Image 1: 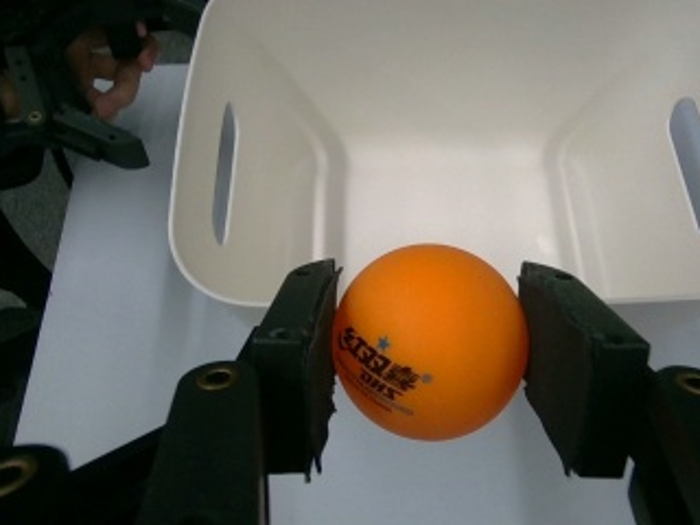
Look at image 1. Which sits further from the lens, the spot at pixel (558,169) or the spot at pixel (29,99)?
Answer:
the spot at pixel (558,169)
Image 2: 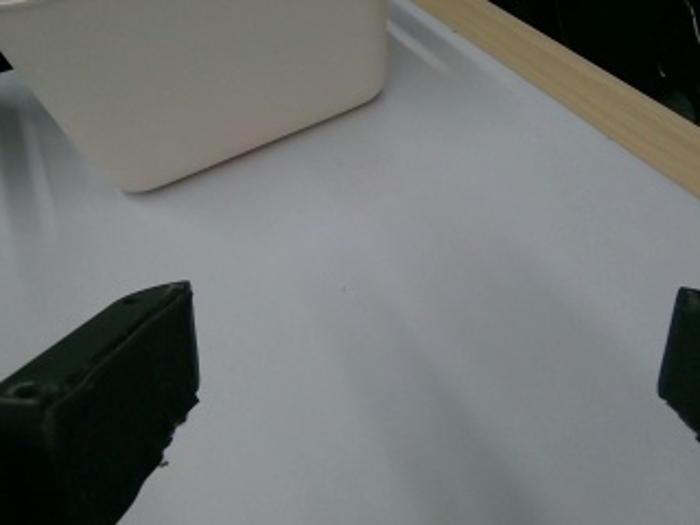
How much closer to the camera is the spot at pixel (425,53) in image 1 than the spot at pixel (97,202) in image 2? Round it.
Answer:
0.09 metres
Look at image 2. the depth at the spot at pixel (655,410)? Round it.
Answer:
0.24 metres
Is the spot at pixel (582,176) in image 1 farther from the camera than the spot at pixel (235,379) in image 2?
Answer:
yes
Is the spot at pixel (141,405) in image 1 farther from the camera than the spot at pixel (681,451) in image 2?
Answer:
yes
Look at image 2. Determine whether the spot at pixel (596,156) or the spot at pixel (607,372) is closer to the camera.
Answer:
the spot at pixel (607,372)
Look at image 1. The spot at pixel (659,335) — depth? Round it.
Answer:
0.31 metres
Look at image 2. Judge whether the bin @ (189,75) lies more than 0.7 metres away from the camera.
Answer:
no
